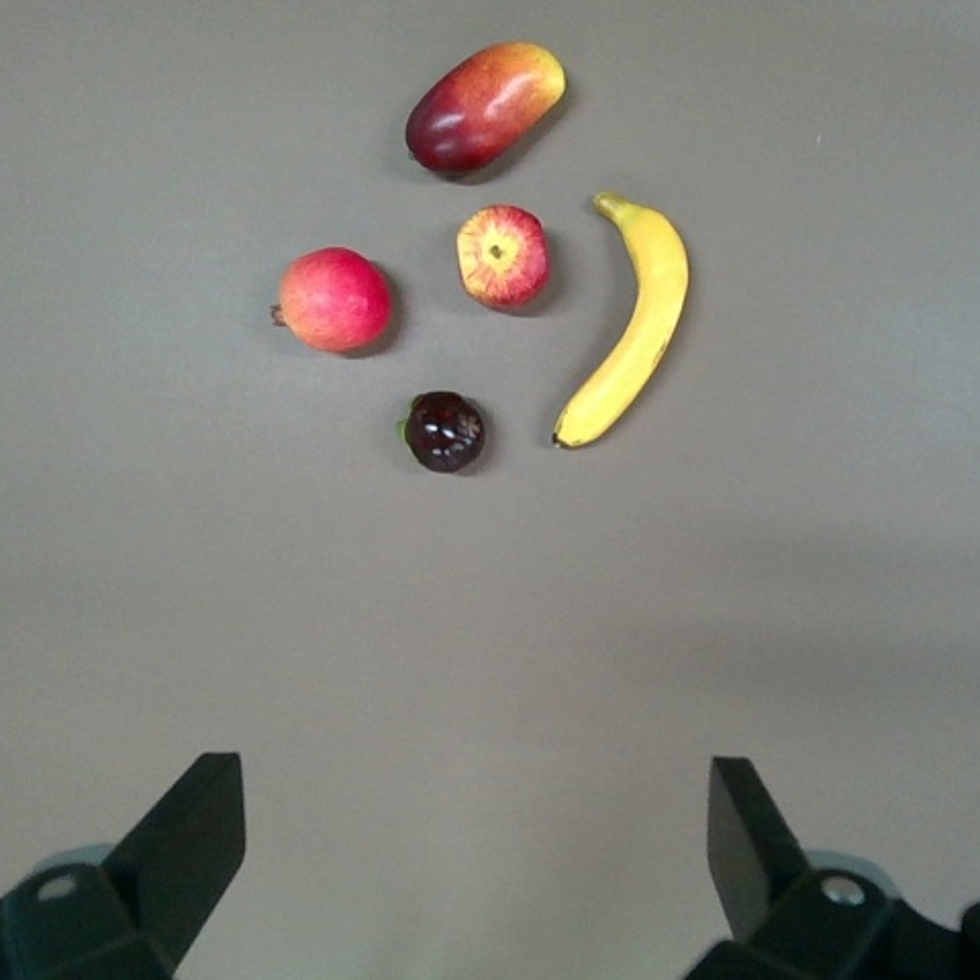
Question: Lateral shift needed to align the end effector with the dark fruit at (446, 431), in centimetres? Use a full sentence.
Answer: Taken left-right from the claw, the dark fruit at (446, 431) is located 4.8 centimetres left.

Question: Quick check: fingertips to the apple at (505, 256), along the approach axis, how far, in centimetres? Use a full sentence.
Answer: Only counting the approach direction, the apple at (505, 256) is forward of the fingertip plane by 40.4 centimetres.

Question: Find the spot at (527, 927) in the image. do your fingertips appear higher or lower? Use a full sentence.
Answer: In the image, the fingertips appear higher than the spot at (527, 927).

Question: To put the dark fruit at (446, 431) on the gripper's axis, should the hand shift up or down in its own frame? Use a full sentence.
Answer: For pointing at the dark fruit at (446, 431), the required vertical shift in gripper coordinates is up.

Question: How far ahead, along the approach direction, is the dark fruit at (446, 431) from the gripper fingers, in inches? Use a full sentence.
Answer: The gripper's remaining advance to be level with the dark fruit at (446, 431) is 16.6 inches.

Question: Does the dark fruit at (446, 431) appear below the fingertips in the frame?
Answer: No.

